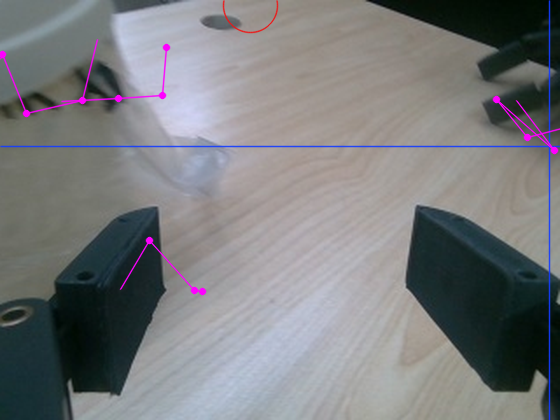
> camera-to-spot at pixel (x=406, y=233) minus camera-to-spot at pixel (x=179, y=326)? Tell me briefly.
2.7 inches, approximately.
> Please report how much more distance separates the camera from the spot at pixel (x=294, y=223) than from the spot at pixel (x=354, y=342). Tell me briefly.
Roughly 2.0 inches.
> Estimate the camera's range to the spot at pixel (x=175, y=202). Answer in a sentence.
The spot at pixel (x=175, y=202) sits about 9.5 inches away.
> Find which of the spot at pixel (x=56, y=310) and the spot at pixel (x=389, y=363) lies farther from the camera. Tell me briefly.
The spot at pixel (x=389, y=363).
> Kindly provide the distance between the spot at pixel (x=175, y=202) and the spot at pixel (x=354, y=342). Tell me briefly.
Best guess: 5.3 inches.
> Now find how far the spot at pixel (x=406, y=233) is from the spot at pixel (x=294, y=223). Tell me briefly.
About 2.9 inches.
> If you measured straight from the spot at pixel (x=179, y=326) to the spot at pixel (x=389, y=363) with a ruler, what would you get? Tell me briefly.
Somewhere around 4.1 inches.
